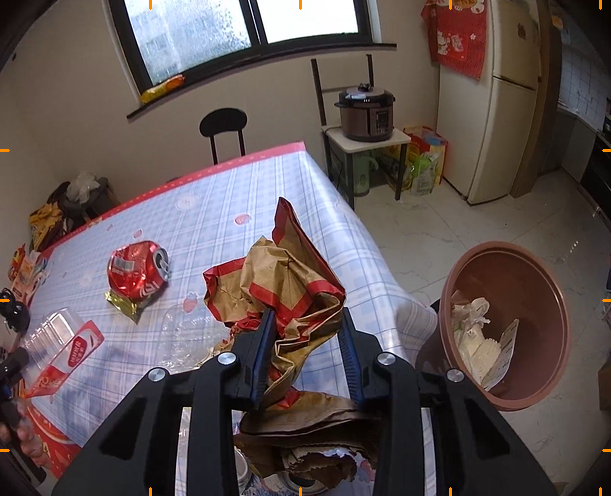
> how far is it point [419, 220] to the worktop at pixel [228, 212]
118 centimeters
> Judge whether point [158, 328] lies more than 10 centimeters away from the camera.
yes
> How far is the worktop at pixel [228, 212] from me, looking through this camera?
40 centimeters
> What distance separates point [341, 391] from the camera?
18 centimeters
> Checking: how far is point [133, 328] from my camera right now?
28 centimeters
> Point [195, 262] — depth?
34 centimeters
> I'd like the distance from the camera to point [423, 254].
112 centimeters
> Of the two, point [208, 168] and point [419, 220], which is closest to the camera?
point [208, 168]
